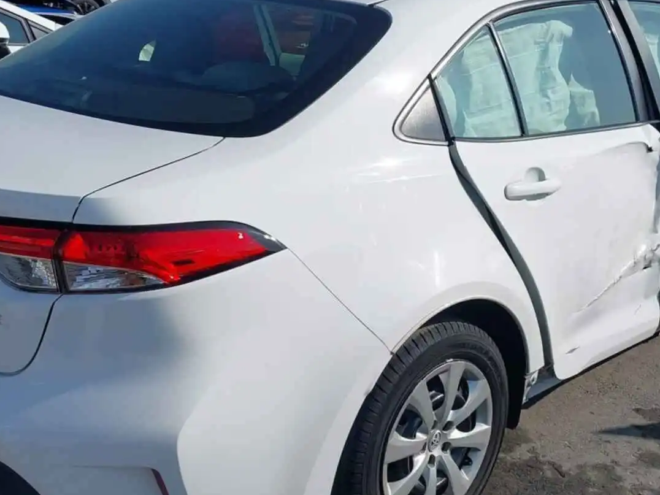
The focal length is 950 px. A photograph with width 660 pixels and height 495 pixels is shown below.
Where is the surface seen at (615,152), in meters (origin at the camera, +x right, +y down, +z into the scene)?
(0.95, -0.32, 3.15)

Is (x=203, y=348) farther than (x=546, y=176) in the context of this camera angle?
No

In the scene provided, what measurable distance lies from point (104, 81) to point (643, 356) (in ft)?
8.83

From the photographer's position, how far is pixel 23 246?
7.00ft

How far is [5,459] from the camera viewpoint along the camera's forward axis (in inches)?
85.7

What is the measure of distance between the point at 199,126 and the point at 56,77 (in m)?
0.70

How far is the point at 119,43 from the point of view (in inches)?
121

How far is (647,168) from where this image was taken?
329 centimetres

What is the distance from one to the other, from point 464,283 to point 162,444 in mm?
934

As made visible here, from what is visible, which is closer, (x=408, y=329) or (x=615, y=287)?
(x=408, y=329)

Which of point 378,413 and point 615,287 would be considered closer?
point 378,413

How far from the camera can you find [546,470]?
10.9ft

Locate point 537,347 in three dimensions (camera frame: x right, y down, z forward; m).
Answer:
(0.66, 0.32, 2.98)

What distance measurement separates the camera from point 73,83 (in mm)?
2854

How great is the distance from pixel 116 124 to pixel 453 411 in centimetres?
124

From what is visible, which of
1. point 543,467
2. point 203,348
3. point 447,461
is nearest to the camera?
point 203,348

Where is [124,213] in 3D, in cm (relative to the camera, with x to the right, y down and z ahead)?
(-44, -7, 207)

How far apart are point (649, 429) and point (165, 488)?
7.15 feet

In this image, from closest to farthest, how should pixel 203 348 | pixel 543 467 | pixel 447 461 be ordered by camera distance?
pixel 203 348, pixel 447 461, pixel 543 467

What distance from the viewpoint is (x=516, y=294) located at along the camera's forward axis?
2.78 m

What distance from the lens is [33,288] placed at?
2.14 m

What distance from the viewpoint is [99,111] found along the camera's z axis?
262 centimetres

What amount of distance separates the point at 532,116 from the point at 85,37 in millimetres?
1475
